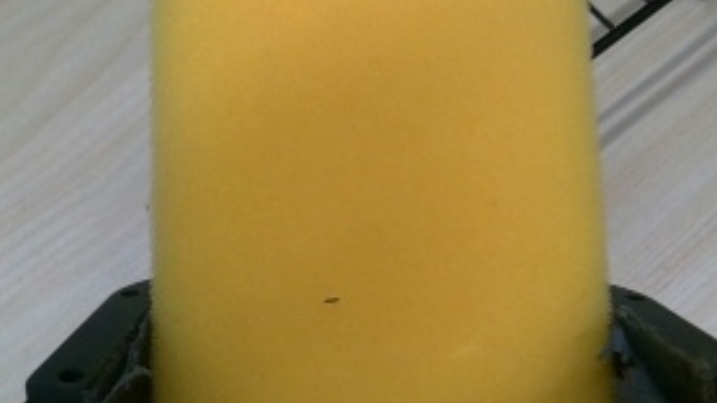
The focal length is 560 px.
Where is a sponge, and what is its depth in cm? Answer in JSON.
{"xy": [381, 322], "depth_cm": 7.9}
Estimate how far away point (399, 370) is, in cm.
7.8
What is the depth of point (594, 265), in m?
0.083
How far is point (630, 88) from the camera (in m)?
0.216
